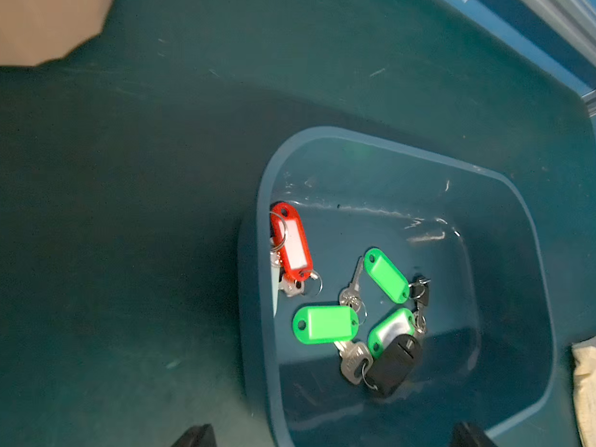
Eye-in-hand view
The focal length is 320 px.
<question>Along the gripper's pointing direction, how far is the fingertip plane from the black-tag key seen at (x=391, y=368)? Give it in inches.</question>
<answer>3.8 inches</answer>
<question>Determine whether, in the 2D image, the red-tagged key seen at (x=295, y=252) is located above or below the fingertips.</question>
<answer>Above</answer>
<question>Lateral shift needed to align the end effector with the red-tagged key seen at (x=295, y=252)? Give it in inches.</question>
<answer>Left 0.9 inches</answer>
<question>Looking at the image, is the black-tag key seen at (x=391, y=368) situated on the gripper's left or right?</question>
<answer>Right</answer>
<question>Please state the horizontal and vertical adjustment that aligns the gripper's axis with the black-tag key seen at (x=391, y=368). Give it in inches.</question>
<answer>Right 1.5 inches / down 3.3 inches</answer>
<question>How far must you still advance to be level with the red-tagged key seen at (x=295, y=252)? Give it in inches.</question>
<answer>4.2 inches</answer>
